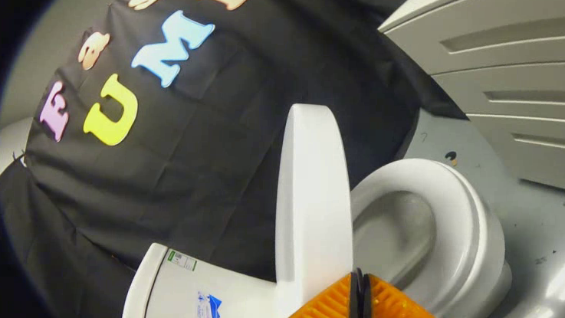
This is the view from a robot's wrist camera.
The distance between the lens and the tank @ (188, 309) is 13.3 in.
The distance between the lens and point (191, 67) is 37.9 in.
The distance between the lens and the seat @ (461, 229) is 7.6 in.
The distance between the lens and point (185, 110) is 38.2 in.
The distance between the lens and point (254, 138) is 39.3 in.
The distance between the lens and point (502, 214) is 16.4 in.
